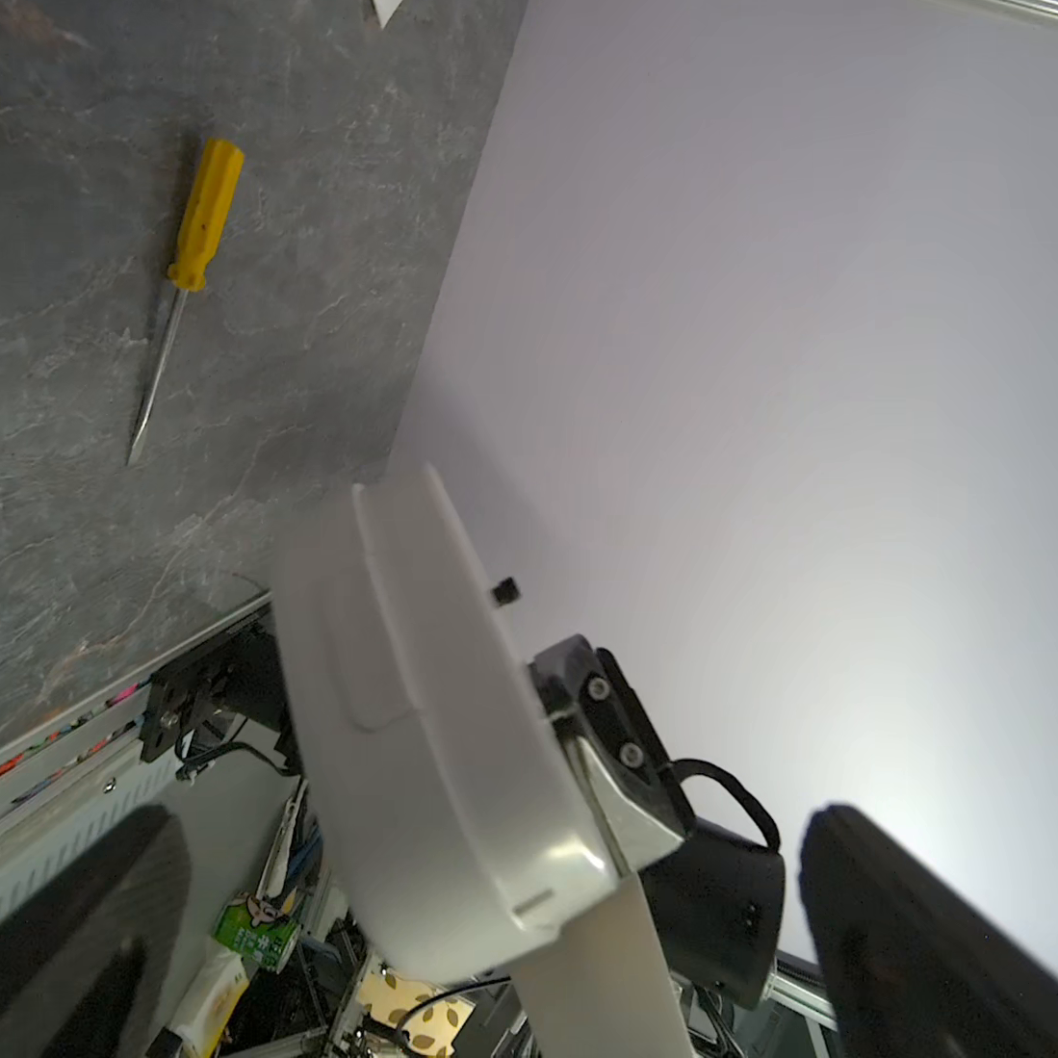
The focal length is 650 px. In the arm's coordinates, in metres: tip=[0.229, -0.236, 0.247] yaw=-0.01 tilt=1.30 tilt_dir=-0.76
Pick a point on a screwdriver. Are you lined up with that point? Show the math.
Screwdriver: pixel (220, 161)
Where the gripper would land, going straight down: left of the picture
Error right in the picture ≈ 0.194 m
Error up in the picture ≈ -0.124 m
Picture right, in the arm's axes = (cos(yaw), sin(yaw)) = (cos(-0.01), sin(-0.01)) = (1.000, -0.010)
Picture up, in the arm's axes = (-sin(yaw), cos(yaw)) = (0.010, 1.000)
Move = error right × picture right + error up × picture up = 0.194 × (1.000, -0.010) + (-0.124) × (0.010, 1.000) = (0.193, -0.126) m
New position = tip + move = (0.229, -0.236) + (0.193, -0.126) = (0.422, -0.362) m
Distance to move = √(0.193² + (-0.126)²) = 0.230 m
Lined up (within 0.02 m)? 0.230 ≥ 0.02, so no
